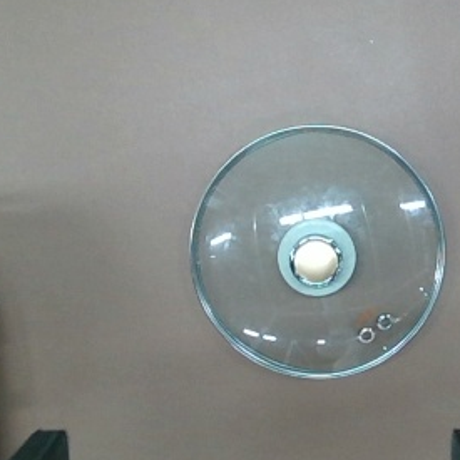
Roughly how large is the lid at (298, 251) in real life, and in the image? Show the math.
Real size ~ 24.0 cm
Opposite edges: (191, 251), (444, 251)
Size in pixels = 444 - 191 = 253 px
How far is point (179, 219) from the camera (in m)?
0.625
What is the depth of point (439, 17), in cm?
60.5
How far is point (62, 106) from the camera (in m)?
0.627
